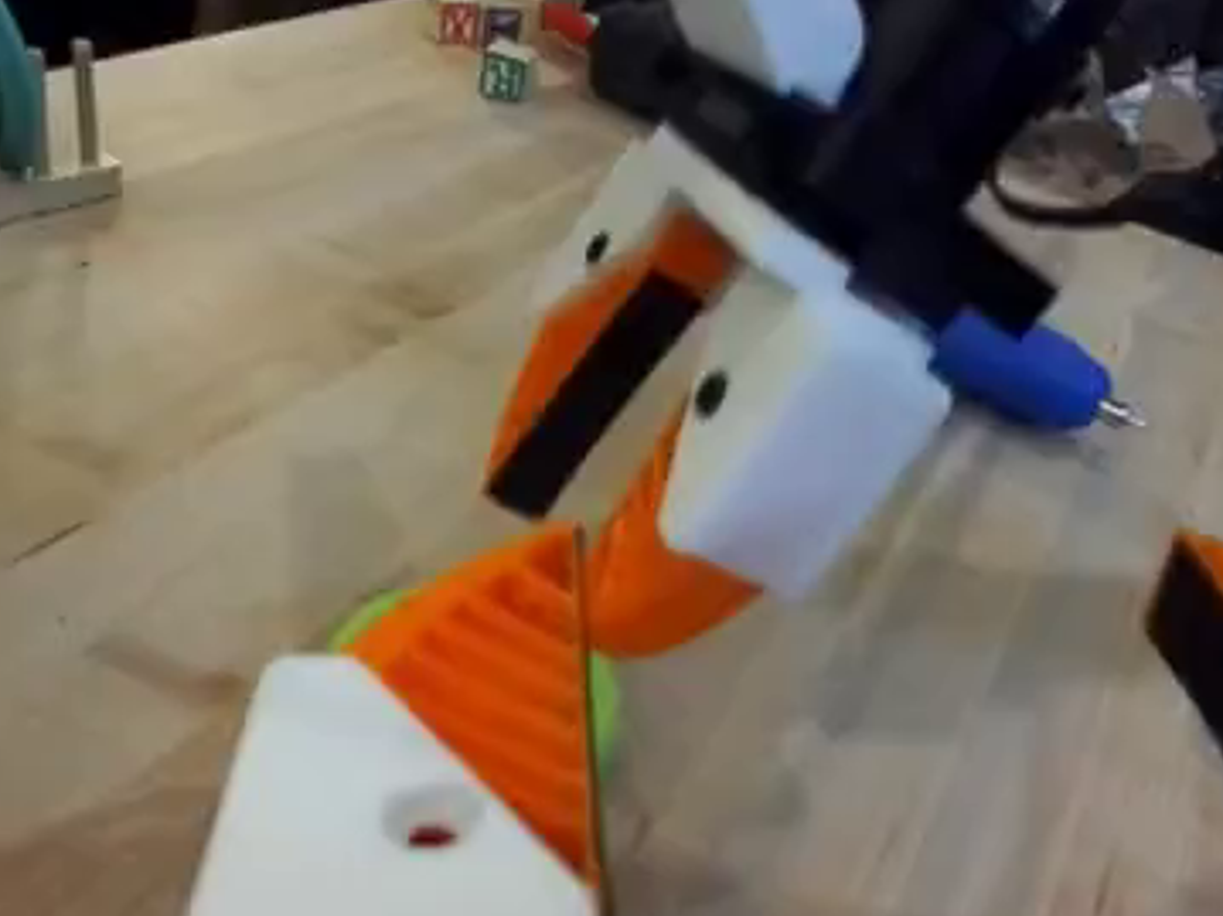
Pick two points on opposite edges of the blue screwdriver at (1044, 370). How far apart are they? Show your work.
Actual size ≈ 4.3 cm
Opposite edges: (1022, 419), (1061, 336)
Size in the image = sqrt((1061 - 1022)^2 + (419 - 336)^2) = 92 px
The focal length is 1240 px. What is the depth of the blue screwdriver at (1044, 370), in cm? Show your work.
Depth = focal length * actual size / size in the image = 1240 * 4.3 / 92 = 58.0 cm
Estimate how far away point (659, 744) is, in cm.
38.7
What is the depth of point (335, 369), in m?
0.52
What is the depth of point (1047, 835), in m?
0.39
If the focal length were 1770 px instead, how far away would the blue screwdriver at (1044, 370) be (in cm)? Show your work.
Depth = focal length * actual size / size in the image = 1770 * 4.3 / 92 = 82.7 cm
